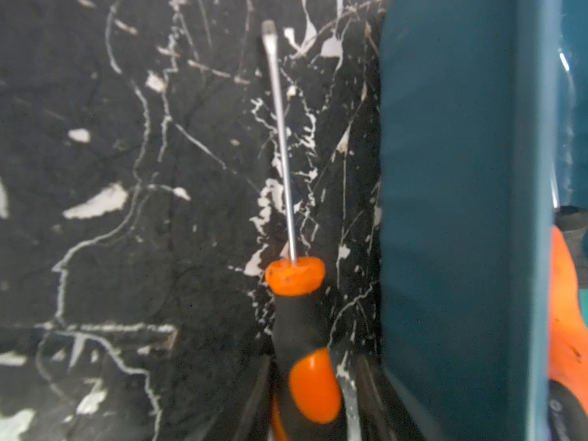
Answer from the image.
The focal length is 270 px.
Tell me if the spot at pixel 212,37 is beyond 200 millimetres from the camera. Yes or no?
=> No.
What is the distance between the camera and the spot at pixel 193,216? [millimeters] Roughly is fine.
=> It's 89 millimetres away.
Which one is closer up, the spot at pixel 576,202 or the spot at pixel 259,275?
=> The closer one is the spot at pixel 259,275.
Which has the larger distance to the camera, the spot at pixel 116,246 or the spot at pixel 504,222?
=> That's the spot at pixel 116,246.
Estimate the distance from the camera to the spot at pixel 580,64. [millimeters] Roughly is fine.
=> 142 millimetres.
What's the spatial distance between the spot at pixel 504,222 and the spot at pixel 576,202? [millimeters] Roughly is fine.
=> ~157 millimetres
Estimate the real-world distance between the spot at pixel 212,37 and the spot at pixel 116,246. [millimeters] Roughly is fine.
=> That's roughly 67 millimetres.
